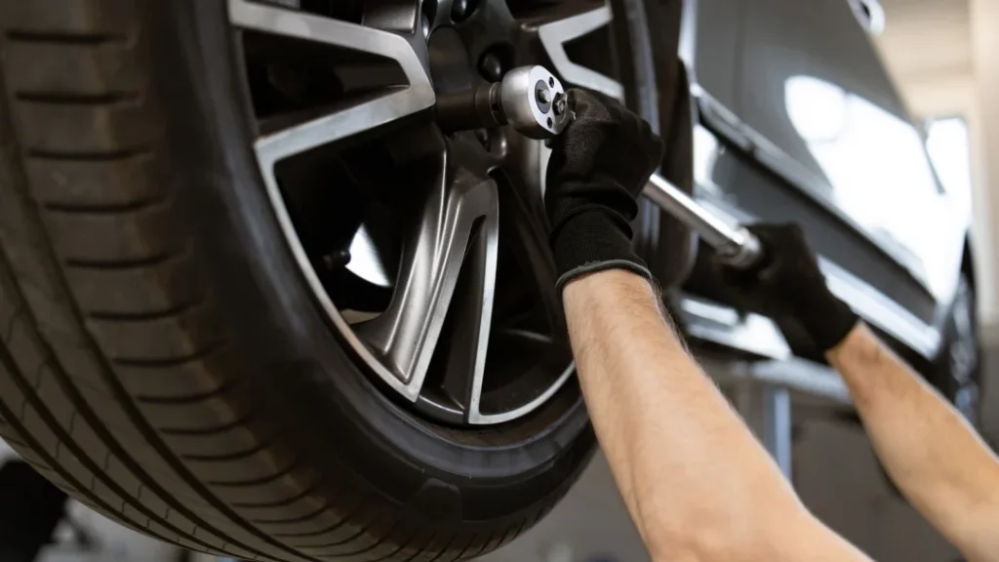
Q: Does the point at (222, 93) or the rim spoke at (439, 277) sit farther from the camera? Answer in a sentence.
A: Of the point at (222, 93) and the rim spoke at (439, 277), the one farther from the camera is the rim spoke at (439, 277).
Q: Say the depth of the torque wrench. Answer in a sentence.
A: The torque wrench appears at a camera distance of 0.955 m.
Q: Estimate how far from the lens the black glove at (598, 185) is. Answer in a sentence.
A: In camera coordinates, the black glove at (598, 185) has a depth of 0.971 m.
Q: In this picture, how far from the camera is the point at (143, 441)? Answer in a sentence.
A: Relative to the camera, the point at (143, 441) sits at a depth of 0.801 m.
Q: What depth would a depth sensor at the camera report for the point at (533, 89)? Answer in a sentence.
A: In this image, the depth of the point at (533, 89) is roughly 0.930 m.
